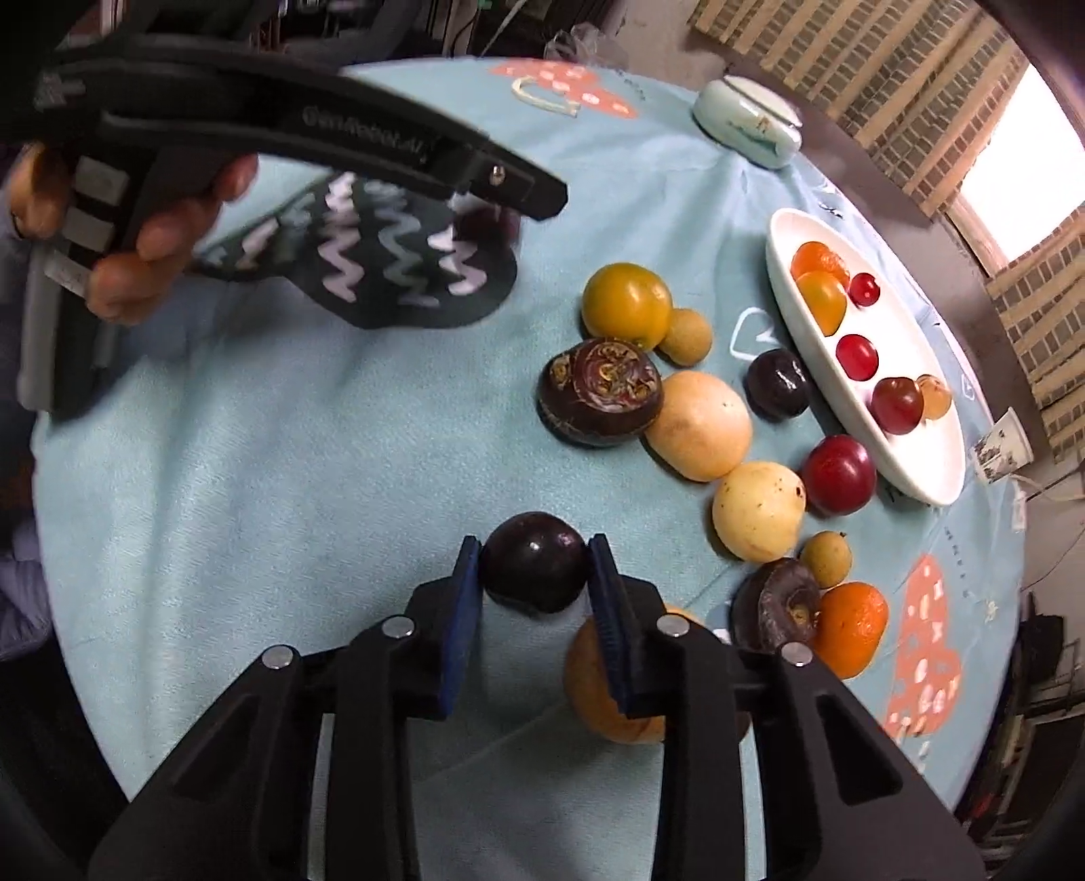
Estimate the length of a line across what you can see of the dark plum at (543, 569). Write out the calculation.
Physical span ≈ 3.1 cm
Edges: (487, 538), (581, 590)
Span in pixels = √((581 - 487)² + (590 - 538)²) = 107 px
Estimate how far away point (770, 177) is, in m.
0.352
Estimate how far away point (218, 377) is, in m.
0.120
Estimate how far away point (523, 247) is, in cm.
18.5
